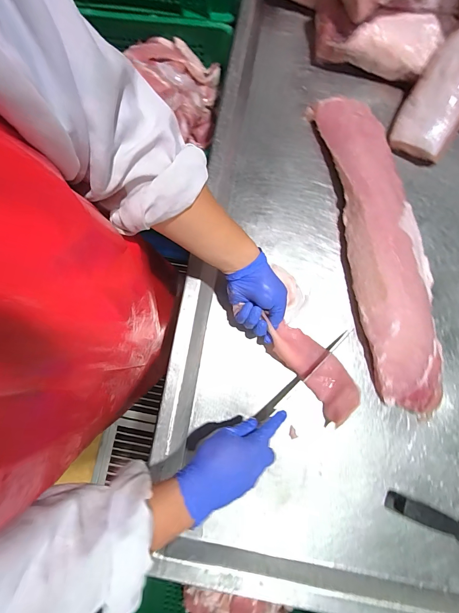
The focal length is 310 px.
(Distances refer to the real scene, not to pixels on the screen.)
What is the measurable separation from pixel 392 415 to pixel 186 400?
0.34 meters

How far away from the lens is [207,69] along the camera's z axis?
2.741 feet

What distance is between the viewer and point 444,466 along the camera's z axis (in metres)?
0.51

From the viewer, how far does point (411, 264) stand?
0.52 m

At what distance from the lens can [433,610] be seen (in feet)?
1.50

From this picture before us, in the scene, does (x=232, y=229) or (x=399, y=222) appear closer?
(x=232, y=229)

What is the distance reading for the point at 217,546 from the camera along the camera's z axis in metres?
0.47

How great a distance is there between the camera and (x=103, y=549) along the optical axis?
0.30m

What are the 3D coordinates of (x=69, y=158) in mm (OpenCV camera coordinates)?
(-127, -118, 244)

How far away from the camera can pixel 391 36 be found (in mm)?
590

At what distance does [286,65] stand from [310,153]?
0.670 feet

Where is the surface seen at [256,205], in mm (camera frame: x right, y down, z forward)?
(50, -190, 588)

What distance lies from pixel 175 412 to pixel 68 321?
11.72 inches

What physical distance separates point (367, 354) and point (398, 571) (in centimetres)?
31.5

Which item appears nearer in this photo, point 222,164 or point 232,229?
point 232,229

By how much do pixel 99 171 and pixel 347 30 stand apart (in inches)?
23.49

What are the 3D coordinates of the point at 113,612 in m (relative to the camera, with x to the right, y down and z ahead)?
(-0.113, 0.294, 0.305)

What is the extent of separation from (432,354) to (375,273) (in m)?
0.16

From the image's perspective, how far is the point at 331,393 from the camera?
0.51 metres

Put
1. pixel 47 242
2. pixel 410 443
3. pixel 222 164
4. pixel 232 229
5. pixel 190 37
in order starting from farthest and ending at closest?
pixel 190 37 > pixel 222 164 > pixel 410 443 > pixel 232 229 > pixel 47 242

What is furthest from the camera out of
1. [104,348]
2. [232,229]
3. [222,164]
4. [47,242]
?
[222,164]

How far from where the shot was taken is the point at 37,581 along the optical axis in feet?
0.90

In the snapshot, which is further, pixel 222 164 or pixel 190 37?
pixel 190 37
